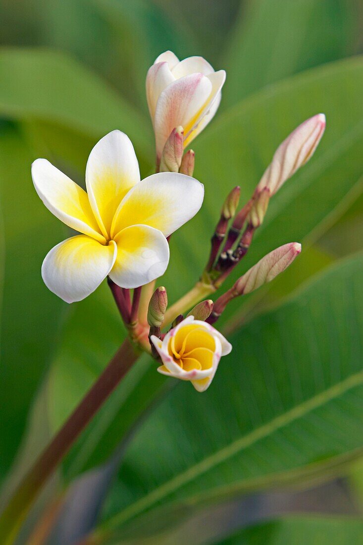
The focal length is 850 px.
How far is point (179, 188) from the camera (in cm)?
29.9
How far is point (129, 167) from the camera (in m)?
0.31
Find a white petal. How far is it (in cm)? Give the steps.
Pixel: (110, 176)
Edge pixels: (105, 236), (118, 131)
Apparent size = sqrt((118 - 105)**2 + (236 - 131)**2) = 106 px
Real size ~ 3.9 cm
Distance from the camera = focal length * real size / apparent size = 850 * 3.9 / 106 = 31.3 cm
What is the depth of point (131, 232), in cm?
30.0
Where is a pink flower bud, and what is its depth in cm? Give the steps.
Pixel: (182, 96)
Edge pixels: (158, 162), (194, 56)
Apparent size = sqrt((194 - 158)**2 + (162 - 56)**2) = 112 px
Real size ~ 4.3 cm
Distance from the camera = focal length * real size / apparent size = 850 * 4.3 / 112 = 32.6 cm
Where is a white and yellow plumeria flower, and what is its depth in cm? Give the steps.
Pixel: (112, 218)
Edge pixels: (44, 282), (175, 173)
Apparent size = sqrt((175 - 44)**2 + (282 - 173)**2) = 170 px
Real size ~ 6.0 cm
Distance from the camera = focal length * real size / apparent size = 850 * 6.0 / 170 = 30.0 cm
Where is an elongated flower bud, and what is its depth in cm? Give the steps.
Pixel: (292, 153)
Edge pixels: (260, 190), (324, 115)
Apparent size = sqrt((324 - 260)**2 + (190 - 115)**2) = 99 px
Real size ~ 4.0 cm
Distance from the camera = focal length * real size / apparent size = 850 * 4.0 / 99 = 34.3 cm
